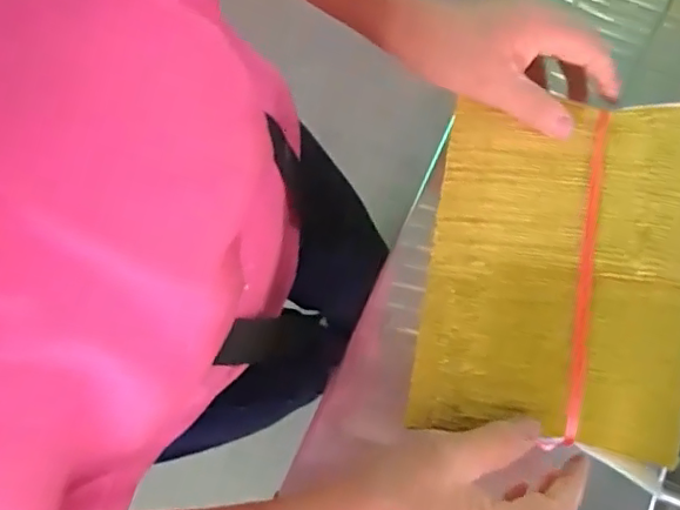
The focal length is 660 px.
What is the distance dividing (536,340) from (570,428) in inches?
2.18

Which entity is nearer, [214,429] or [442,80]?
[442,80]

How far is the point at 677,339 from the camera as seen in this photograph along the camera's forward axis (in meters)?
0.352

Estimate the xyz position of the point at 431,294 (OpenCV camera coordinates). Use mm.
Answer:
(57, 24, 393)

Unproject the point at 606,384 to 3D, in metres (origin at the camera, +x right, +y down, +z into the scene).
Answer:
(0.155, 0.076, 0.361)

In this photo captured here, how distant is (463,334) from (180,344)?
161 mm

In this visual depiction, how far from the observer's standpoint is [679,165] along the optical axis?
37.2cm

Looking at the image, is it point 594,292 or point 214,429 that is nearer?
point 594,292

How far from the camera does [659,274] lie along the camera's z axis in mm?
362

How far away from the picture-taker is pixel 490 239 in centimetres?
39.0

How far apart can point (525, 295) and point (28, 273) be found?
0.256 metres

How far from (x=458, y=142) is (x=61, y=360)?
254 millimetres

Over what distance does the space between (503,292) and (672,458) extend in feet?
0.448

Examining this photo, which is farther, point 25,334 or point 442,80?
point 442,80

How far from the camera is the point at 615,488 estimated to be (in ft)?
1.478

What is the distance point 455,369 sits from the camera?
1.257 feet

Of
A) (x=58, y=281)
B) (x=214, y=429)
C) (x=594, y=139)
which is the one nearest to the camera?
(x=58, y=281)

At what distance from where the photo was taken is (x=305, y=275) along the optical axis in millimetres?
631

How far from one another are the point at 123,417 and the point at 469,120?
25.2 cm

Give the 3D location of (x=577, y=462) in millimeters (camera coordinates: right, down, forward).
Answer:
(138, 121, 365)

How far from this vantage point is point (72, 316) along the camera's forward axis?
243mm

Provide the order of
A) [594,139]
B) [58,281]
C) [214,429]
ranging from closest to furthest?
[58,281] < [594,139] < [214,429]

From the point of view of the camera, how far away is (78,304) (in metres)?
0.243
